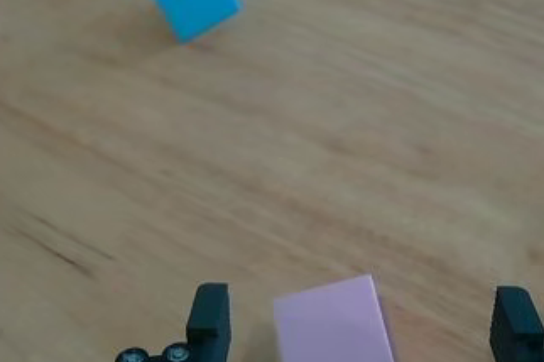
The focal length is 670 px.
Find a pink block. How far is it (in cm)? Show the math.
Pixel: (333, 334)
Opposite edges: (283, 360), (387, 334)
Span in pixels = sqrt((387 - 283)**2 + (360 - 334)**2) = 107 px
Real span ~ 3.0 cm
Distance = focal length * real span / span in pixels = 670 * 3.0 / 107 = 18.8 cm
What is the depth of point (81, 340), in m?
0.228
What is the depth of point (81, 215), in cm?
25.3
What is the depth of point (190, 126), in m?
0.266
